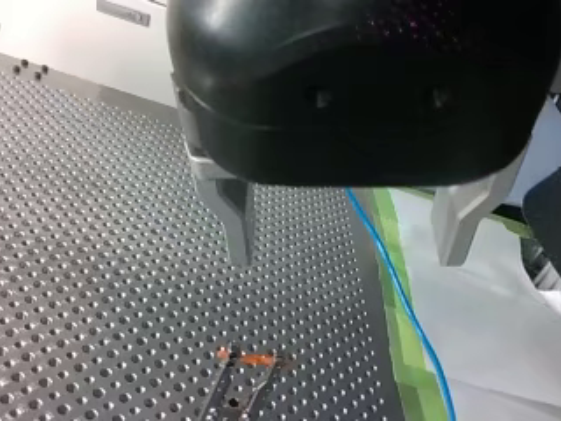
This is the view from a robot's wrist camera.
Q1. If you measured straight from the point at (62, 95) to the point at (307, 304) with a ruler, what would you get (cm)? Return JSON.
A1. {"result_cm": 48.8}

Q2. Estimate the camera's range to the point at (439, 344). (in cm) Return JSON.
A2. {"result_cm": 60.8}

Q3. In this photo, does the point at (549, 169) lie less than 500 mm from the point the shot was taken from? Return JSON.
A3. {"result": false}

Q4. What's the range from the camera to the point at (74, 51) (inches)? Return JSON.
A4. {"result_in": 37.0}

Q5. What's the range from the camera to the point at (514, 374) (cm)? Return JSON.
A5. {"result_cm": 61.2}

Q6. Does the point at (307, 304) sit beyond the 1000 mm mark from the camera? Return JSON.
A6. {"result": false}

